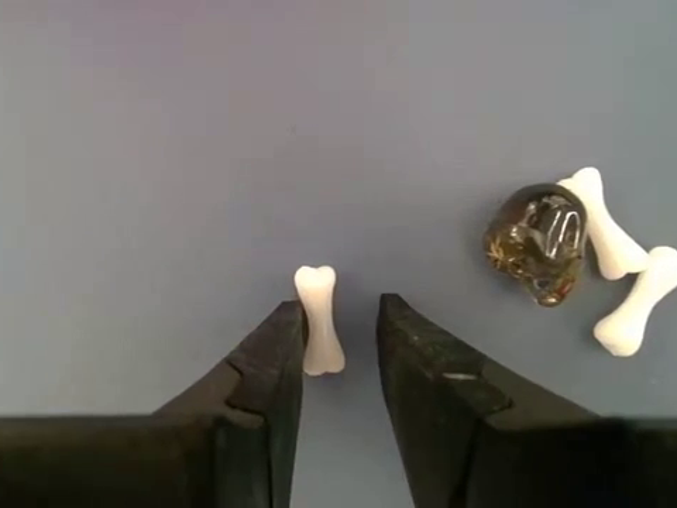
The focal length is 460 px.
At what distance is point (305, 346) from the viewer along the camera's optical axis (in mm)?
104

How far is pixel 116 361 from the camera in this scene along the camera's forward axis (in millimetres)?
108

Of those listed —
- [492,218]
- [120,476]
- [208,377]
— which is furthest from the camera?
[492,218]

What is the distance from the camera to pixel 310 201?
0.106 m

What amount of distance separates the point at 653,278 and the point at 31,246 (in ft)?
0.467

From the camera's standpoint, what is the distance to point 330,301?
0.346 feet

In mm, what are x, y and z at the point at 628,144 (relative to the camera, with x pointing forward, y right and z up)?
(104, 62, 24)

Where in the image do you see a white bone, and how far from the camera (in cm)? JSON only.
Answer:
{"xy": [319, 319], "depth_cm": 10.4}

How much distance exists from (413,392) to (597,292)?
0.165ft

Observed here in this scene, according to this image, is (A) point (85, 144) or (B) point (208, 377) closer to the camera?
(B) point (208, 377)

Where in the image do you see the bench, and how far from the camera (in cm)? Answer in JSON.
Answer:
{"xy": [57, 170], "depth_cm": 10.7}

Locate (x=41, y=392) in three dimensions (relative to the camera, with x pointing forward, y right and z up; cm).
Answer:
(10.9, -7.5, -3.5)

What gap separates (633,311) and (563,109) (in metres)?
0.045

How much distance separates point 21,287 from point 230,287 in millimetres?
54

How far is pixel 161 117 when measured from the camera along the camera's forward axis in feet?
0.348

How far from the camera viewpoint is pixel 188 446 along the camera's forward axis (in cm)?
3.4

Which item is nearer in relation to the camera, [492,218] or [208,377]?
[208,377]

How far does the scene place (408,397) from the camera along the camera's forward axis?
8.6 cm

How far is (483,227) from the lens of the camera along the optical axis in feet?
0.346
